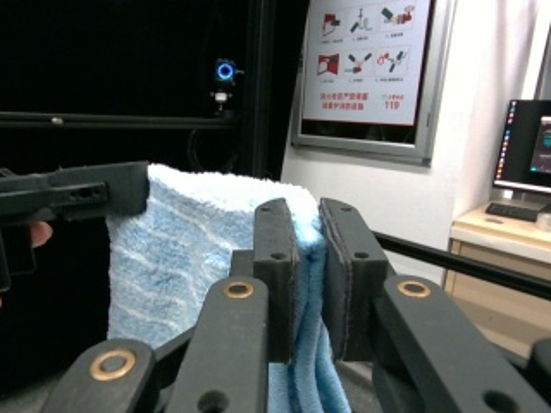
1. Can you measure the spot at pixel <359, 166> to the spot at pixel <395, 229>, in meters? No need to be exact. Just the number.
0.3
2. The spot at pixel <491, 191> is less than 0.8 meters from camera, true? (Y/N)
N.
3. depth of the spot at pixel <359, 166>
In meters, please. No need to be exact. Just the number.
1.5
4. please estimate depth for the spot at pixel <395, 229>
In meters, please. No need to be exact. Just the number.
1.4
